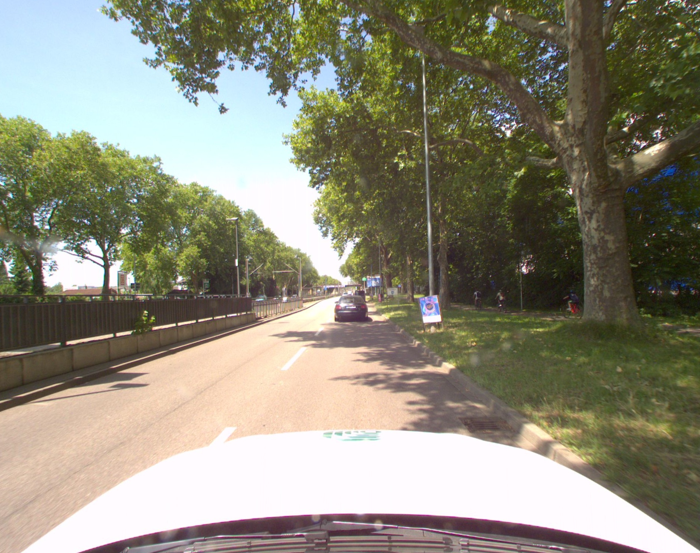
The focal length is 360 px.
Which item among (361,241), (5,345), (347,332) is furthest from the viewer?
(361,241)

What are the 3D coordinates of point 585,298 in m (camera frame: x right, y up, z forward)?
(5.45, -0.51, 8.46)

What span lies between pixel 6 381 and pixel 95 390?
3.96 ft

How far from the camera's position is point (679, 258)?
20.1m

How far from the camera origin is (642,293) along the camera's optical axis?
21.6 metres

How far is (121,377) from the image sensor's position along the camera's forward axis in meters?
6.37

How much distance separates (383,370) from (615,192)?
6.21m

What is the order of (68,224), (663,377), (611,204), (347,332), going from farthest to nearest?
1. (68,224)
2. (347,332)
3. (611,204)
4. (663,377)

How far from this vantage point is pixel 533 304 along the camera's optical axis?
32.2m

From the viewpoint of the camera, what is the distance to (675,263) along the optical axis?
2012 centimetres

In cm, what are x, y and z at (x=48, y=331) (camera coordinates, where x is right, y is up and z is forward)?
(-529, -97, 628)

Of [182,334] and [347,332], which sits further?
[347,332]

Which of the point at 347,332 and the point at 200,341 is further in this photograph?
the point at 347,332

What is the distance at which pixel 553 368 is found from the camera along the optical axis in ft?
18.5

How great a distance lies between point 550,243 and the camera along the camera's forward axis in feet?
83.6

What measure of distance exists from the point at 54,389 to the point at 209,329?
24.2ft

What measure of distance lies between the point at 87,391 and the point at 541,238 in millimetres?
32221

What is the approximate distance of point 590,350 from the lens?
21.5ft

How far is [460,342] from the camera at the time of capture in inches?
345

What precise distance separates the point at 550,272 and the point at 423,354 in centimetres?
2034

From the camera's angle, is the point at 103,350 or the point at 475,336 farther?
the point at 475,336

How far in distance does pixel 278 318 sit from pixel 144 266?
48.4m

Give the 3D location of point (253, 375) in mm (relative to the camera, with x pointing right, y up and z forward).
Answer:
(-1774, -1799, 6549)
